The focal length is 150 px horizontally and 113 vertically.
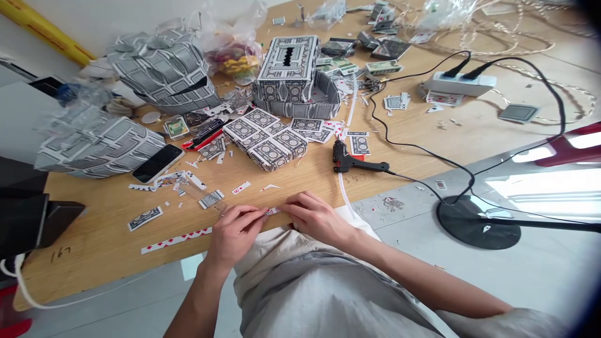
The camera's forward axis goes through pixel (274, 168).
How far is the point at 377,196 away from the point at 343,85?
0.94 m

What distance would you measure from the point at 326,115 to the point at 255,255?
20.70 inches

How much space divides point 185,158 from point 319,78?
19.29 inches

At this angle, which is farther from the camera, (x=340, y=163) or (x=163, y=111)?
(x=163, y=111)

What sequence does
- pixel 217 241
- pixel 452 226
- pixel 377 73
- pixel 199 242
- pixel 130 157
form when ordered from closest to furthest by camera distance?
1. pixel 217 241
2. pixel 199 242
3. pixel 130 157
4. pixel 377 73
5. pixel 452 226

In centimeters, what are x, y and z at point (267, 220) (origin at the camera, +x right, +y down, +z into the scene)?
(-1.4, 14.7, 31.0)

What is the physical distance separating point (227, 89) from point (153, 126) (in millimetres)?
301

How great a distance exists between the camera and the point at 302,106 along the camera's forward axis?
0.37 metres

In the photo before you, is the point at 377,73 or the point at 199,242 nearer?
the point at 199,242

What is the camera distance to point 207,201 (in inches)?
13.65

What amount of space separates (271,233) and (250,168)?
0.896ft

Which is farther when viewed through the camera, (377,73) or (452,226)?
(452,226)

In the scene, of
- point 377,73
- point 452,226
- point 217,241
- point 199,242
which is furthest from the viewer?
point 452,226

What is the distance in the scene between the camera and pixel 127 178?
41.3 cm

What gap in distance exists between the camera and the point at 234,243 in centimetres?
24.8

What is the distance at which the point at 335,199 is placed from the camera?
314mm

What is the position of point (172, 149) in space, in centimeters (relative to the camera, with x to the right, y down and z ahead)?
(-32.5, -7.8, 46.9)

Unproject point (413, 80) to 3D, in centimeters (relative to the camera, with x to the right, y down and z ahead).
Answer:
(40.3, -34.0, 42.7)

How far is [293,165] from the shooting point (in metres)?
0.36

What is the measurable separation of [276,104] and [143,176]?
19.88 inches

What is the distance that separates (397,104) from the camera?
401mm

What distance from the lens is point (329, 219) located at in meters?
0.24

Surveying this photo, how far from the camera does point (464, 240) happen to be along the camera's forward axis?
2.868 ft
